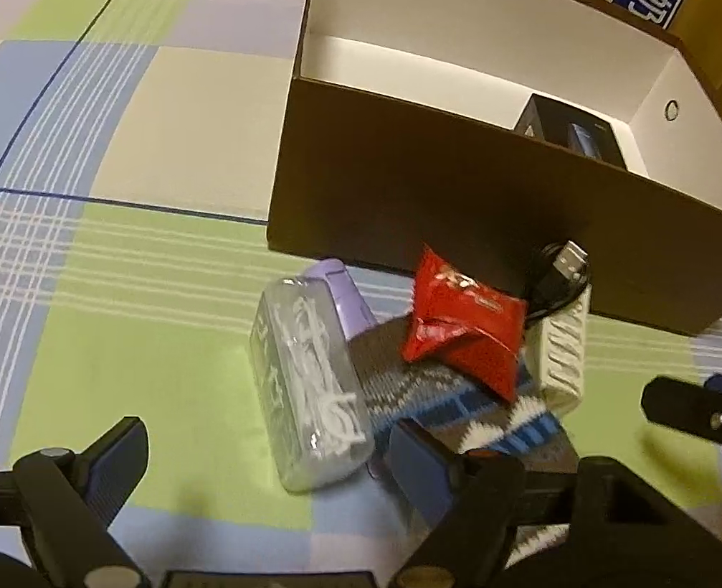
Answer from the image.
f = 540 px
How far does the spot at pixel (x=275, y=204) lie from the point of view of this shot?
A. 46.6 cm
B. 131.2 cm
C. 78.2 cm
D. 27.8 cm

D.

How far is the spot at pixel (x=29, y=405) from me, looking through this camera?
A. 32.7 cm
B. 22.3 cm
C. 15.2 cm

B.

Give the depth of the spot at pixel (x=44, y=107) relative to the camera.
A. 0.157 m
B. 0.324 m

B.

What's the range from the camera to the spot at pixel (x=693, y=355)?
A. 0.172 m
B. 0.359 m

B.

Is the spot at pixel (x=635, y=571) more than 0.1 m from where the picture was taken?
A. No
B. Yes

A.

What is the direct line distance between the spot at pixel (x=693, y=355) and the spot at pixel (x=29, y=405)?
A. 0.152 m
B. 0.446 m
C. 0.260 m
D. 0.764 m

B.

